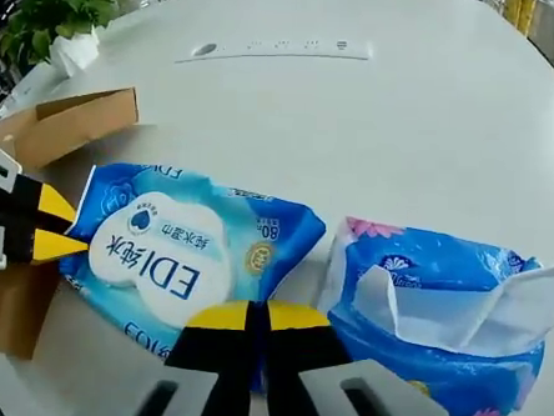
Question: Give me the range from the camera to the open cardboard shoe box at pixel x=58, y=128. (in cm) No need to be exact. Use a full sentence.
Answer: The z-distance from the camera to the open cardboard shoe box at pixel x=58, y=128 is 15 cm.

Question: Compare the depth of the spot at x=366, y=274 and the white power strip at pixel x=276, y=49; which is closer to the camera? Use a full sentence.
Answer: Of the spot at x=366, y=274 and the white power strip at pixel x=276, y=49, the lower depth value goes to the spot at x=366, y=274.

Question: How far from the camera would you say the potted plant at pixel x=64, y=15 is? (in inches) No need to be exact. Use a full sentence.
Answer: The camera sees the potted plant at pixel x=64, y=15 at a depth of 13 in.

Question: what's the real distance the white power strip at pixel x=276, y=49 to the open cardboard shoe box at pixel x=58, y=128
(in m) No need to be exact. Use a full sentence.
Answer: In the real scene, the white power strip at pixel x=276, y=49 and the open cardboard shoe box at pixel x=58, y=128 are separated by 0.29 m, point to point.

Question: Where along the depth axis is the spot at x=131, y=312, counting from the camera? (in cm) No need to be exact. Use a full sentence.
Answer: The spot at x=131, y=312 lies at roughly 13 cm from the camera.

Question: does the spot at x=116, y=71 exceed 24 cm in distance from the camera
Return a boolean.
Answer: True

